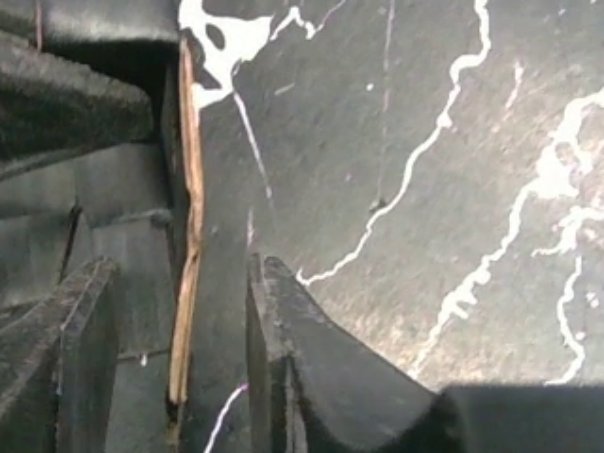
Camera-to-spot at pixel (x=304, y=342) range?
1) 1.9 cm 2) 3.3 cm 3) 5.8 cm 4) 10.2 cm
4) 10.2 cm
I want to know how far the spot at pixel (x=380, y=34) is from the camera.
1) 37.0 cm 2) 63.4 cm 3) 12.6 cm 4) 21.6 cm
4) 21.6 cm
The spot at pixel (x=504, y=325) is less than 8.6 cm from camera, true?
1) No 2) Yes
1) No
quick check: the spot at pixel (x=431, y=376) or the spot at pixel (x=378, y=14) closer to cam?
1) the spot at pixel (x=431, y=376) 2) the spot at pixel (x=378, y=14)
1) the spot at pixel (x=431, y=376)
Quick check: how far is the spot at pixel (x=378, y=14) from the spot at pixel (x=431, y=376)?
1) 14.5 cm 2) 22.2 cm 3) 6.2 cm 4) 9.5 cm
4) 9.5 cm
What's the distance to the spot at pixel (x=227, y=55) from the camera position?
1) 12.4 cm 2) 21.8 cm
2) 21.8 cm
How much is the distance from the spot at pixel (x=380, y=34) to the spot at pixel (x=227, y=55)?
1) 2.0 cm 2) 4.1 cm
2) 4.1 cm
